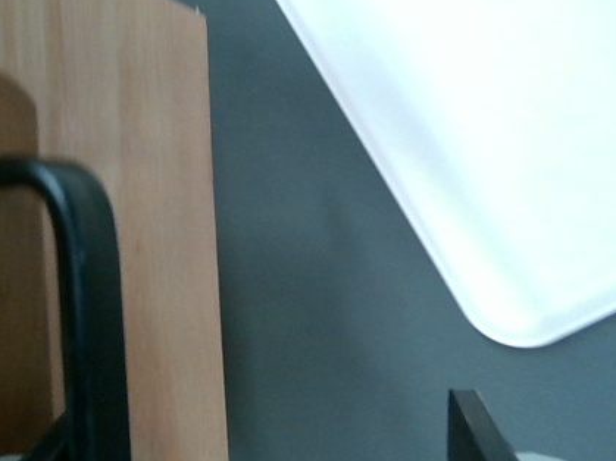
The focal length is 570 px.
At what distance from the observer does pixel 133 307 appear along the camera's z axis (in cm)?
17.9

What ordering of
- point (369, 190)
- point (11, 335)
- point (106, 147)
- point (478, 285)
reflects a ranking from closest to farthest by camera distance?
point (11, 335) < point (106, 147) < point (478, 285) < point (369, 190)

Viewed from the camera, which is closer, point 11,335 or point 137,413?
point 11,335

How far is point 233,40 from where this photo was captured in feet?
1.294

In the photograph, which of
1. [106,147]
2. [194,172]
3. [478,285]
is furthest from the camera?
[478,285]

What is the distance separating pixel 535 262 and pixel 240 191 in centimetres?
20.0

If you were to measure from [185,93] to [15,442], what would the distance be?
12.7cm

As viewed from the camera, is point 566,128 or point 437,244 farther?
point 437,244

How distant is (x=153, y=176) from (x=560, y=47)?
0.796 ft

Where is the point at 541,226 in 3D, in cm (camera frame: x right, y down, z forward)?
(13.4, -0.2, 32.3)

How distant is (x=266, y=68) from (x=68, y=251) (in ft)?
0.980

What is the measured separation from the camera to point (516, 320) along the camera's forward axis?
0.333 metres

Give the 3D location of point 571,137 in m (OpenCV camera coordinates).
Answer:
(0.147, -0.052, 0.313)

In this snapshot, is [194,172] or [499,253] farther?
[499,253]

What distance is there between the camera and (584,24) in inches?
12.00

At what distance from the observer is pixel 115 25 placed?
177mm

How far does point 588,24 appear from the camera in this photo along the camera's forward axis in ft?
0.998

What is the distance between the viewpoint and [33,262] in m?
0.146

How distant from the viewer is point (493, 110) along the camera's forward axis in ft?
1.076

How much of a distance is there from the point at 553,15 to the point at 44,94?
0.905ft

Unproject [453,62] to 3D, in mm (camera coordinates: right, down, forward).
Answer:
(87, -101, 334)

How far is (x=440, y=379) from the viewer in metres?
0.356

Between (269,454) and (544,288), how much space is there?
223 millimetres
